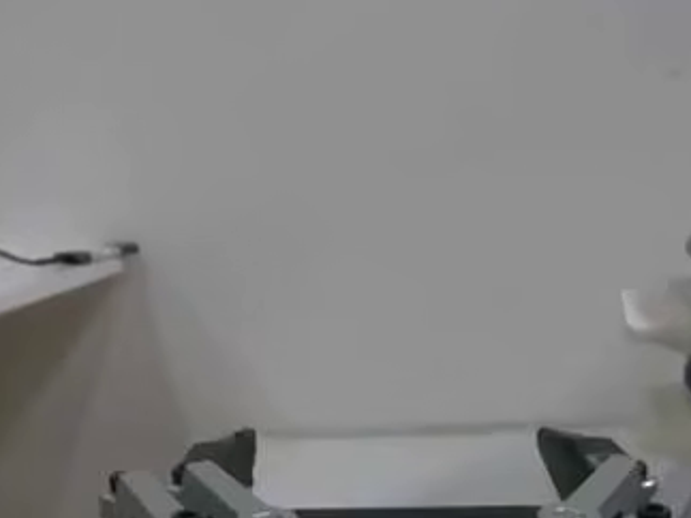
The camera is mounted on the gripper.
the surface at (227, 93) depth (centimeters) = 68.4
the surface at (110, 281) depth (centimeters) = 74.2
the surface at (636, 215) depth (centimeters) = 62.3
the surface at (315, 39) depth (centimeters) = 65.8
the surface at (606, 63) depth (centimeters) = 60.7
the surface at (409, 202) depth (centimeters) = 66.4
